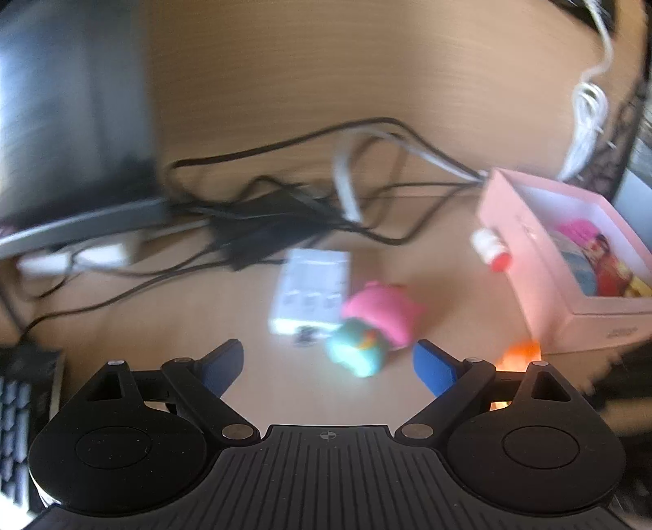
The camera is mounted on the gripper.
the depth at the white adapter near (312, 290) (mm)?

197 mm from the camera.

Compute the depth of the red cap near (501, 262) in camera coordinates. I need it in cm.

About 24.4 cm.

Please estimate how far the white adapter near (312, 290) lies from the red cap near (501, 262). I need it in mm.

Around 172 mm.

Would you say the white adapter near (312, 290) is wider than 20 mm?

yes

